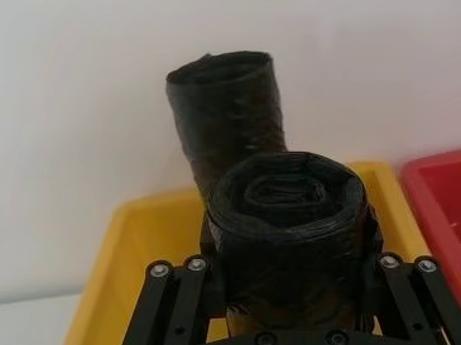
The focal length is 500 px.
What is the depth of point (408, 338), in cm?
13.7
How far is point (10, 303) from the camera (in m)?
0.407
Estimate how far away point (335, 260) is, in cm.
15.8
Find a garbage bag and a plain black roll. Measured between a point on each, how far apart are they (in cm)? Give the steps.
Garbage bag: pixel (281, 221), depth ~ 15.9 cm
Plain black roll: pixel (230, 113), depth ~ 22.2 cm
Difference across the image ~ 4.9 cm
Depth difference = 22.2 - 15.9 = 6.3 cm
Straight-line distance = sqrt(difference across the image**2 + depth difference**2) = sqrt(4.9**2 + 6.3**2) = 8.0 cm
